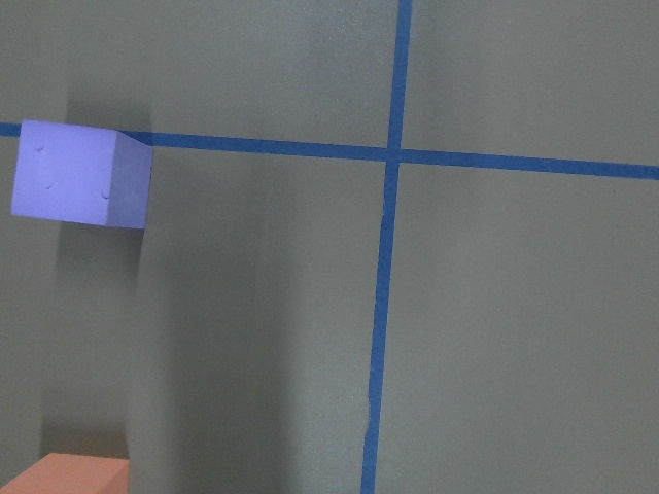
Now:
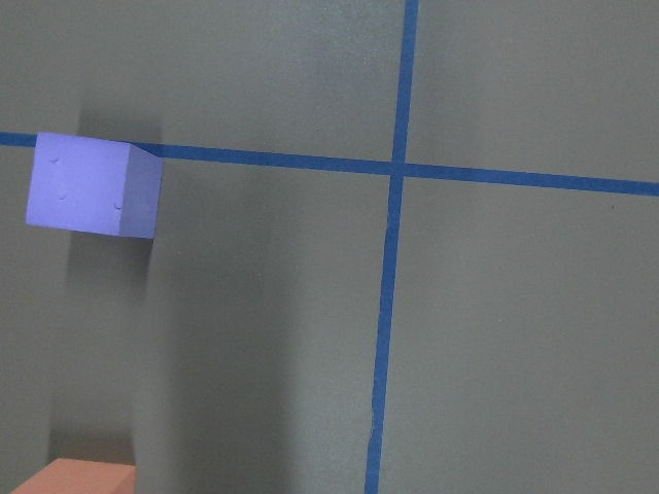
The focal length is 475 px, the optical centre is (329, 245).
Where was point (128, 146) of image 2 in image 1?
[114, 134]
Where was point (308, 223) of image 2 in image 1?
[302, 212]
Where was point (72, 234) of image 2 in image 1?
[61, 224]
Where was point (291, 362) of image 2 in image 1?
[286, 354]
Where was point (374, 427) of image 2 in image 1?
[371, 419]
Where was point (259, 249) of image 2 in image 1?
[252, 239]
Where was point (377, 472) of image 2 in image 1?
[374, 465]
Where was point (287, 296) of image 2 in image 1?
[281, 287]
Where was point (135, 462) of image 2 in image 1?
[128, 456]
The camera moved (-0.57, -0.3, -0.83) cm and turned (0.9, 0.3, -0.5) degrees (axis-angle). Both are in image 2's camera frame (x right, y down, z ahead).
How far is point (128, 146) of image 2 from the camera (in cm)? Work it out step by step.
Same point in image 1: (114, 134)
Lens distortion: small
Corrected for the turn = (114, 134) rotated by (-0.9, -0.3, 0.5) degrees = (113, 140)
Shift in x = 113 - 128 = -15 px
Pixels from centre = 113 - 329 = -216 px
Depth = (focal length * move right - pixels from centre * move ahead) / shift = (475 * (-0.57) - (-216) * (-0.83)) / (-15) = (-270.75 - 179.28) / (-15) = -450.03 / (-15) = 30.0 cm
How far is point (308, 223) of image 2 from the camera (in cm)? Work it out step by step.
Same point in image 1: (302, 212)
Lens distortion: small
Corrected for the turn = (302, 212) rotated by (-0.9, -0.3, 0.5) degrees = (300, 219)
Shift in x = 300 - 308 = -8 px, too small to triangulate
Estimated depth: about 36.5 cm
